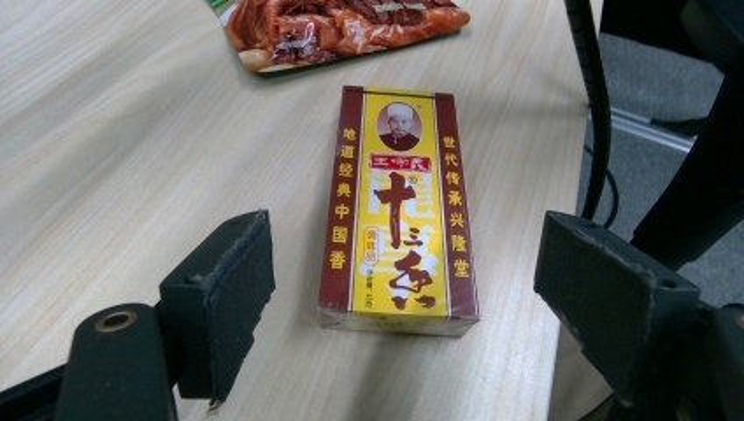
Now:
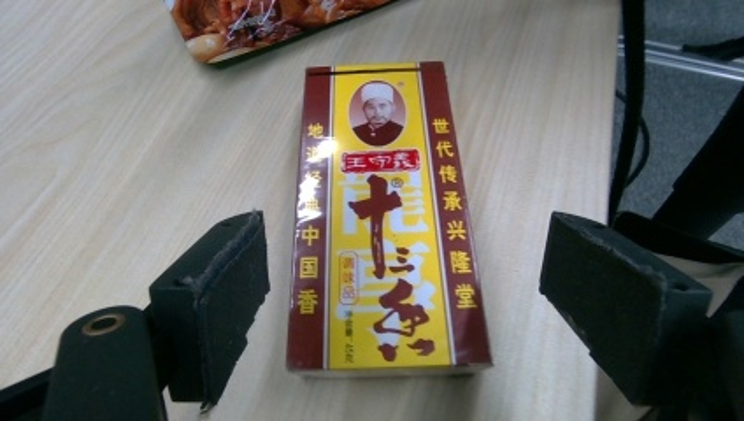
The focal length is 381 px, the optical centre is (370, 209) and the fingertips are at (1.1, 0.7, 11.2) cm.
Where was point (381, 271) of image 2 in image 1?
[397, 243]
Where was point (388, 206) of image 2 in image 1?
[405, 196]
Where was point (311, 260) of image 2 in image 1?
[342, 229]
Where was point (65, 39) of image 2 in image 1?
[131, 37]
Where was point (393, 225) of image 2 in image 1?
[408, 210]
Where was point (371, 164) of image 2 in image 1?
[392, 163]
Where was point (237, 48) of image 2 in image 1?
[282, 63]
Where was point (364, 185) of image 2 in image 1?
[386, 178]
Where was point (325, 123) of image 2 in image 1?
[357, 129]
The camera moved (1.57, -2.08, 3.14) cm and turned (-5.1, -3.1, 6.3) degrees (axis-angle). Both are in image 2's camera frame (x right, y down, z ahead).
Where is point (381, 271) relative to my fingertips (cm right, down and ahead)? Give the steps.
Match in image 1: (397, 243)
Lens distortion: small
With the camera's turn undone = (397, 243) rotated by (5.1, 3.1, -6.3) degrees = (419, 205)
Parallax in y = 205 - 271 = -66 px
Pixels from centre = 205 - 209 = -4 px
Depth = (focal length * move down - pixels from centre * move ahead) / parallax = (381 * (-2.08) - (-4) * 3.14) / (-66) = (-792.48 - (-12.56)) / (-66) = -779.92 / (-66) = 11.8 cm
Right of the camera = (x - centre x) * depth / focal length = (381 - 370) * 11.8 / 381 = 0.3 cm
Down from the camera = (y - centre y) * depth / focal length = (271 - 209) * 11.8 / 381 = 1.9 cm
From the fingertips = (right, down, depth) - fingertips = (0.3, 1.9, 11.8) - (1.1, 0.7, 11.2) = (-0.8, 1.2, 0.6) cm
Would closing now pinch that exact spot? maybe
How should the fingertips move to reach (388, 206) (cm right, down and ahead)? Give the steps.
Match in image 1: (405, 196)
Lens distortion: small
With the camera's turn undone = (405, 196) rotated by (5.1, 3.1, -6.3) degrees = (423, 157)
Parallax in y = 157 - 206 = -49 px
Pixels from centre = 157 - 209 = -52 px
Depth = (focal length * move down - pixels from centre * move ahead) / parallax = (381 * (-2.08) - (-52) * 3.14) / (-49) = (-792.48 - (-163.28)) / (-49) = -629.2 / (-49) = 12.8 cm
Right of the camera = (x - centre x) * depth / focal length = (388 - 370) * 12.8 / 381 = 0.6 cm
Down from the camera = (y - centre y) * depth / focal length = (206 - 209) * 12.8 / 381 = -0.1 cm
From the fingertips = (right, down, depth) - fingertips = (0.6, -0.1, 12.8) - (1.1, 0.7, 11.2) = (-0.5, -0.8, 1.6) cm
Would closing now pinch that exact spot? no
